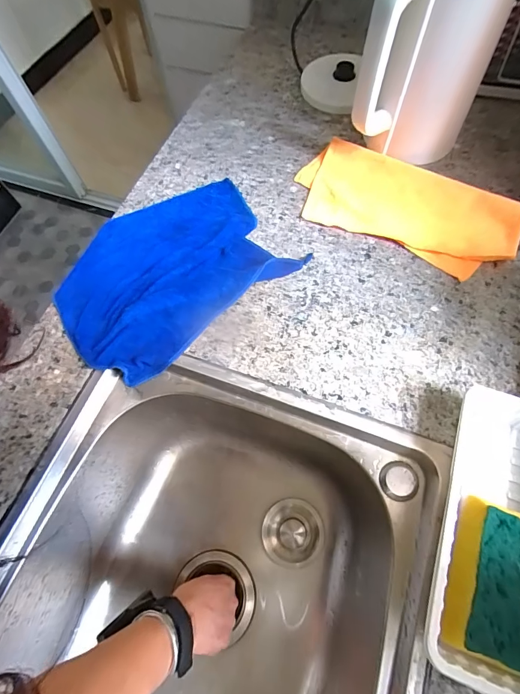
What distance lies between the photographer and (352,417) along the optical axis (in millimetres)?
368

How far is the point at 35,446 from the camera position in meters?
0.38

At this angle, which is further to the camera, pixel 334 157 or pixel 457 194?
pixel 334 157

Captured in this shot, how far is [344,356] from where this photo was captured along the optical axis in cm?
39.5

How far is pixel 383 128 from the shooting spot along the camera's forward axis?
468mm

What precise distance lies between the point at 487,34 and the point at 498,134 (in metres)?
0.17

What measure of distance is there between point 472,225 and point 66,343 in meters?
0.53

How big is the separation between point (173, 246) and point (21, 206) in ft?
4.78

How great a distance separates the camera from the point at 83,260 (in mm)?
478

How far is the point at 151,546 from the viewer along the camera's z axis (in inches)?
20.00

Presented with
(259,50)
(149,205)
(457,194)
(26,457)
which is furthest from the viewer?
(259,50)

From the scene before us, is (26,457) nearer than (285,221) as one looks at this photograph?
Yes

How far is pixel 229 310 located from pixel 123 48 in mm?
1837

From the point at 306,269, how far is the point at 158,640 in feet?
1.39

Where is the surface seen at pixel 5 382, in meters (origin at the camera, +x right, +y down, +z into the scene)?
(-0.289, 0.041, 0.406)

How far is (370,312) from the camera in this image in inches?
16.32

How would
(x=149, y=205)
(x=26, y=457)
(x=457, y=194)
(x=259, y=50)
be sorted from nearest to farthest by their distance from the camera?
(x=26, y=457) < (x=457, y=194) < (x=149, y=205) < (x=259, y=50)

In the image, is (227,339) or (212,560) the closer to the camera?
(227,339)

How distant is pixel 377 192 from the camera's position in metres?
0.47

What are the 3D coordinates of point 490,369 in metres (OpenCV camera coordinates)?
(0.253, 0.025, 0.377)

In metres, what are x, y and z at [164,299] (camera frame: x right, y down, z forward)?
(-0.117, -0.058, 0.433)

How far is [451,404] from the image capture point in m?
0.36

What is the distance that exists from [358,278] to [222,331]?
7.17 inches
